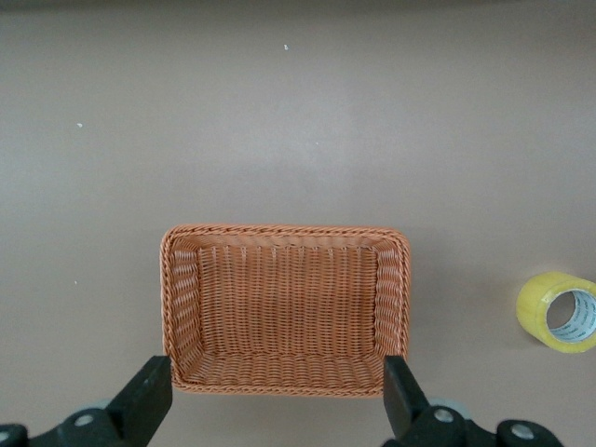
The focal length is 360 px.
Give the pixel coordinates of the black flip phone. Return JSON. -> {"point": null}
what is distance of pixel column 157, row 49 to the camera
In centimetres, please. Round it. Return JSON. -> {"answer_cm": 53}
Where in the image can you see the brown basket? Return JSON. -> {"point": [284, 313]}
distance from camera to pixel column 59, row 406 in centimetres? Round it. Return JSON. -> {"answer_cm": 59}
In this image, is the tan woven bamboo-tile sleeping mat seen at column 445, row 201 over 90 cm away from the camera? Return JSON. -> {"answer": null}
